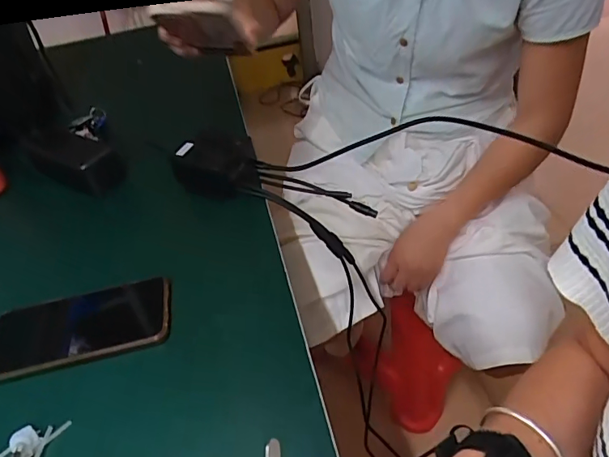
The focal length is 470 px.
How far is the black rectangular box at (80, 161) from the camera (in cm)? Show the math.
Edge pixels: (21, 142), (125, 178)
Real size ≈ 14.0 cm
Apparent size = √((125 - 21)² + (178 - 142)²) = 110 px
Distance from the camera = focal length × real size / apparent size = 470 × 14.0 / 110 = 59.8 cm
